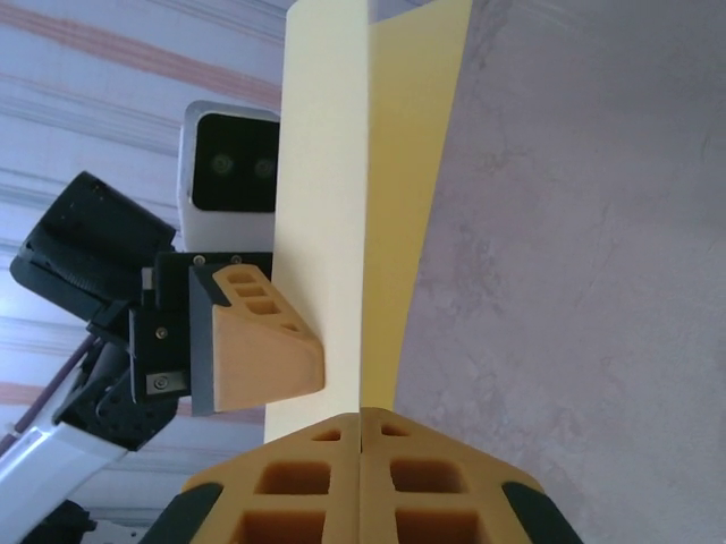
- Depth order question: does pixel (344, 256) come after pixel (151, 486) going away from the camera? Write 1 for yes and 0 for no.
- 0
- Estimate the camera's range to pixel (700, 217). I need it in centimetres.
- Around 27.1 centimetres
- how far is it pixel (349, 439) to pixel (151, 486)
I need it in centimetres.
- Around 76.8 centimetres
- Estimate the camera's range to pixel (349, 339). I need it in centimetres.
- Around 12.5 centimetres
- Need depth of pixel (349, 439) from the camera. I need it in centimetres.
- Around 7.7 centimetres
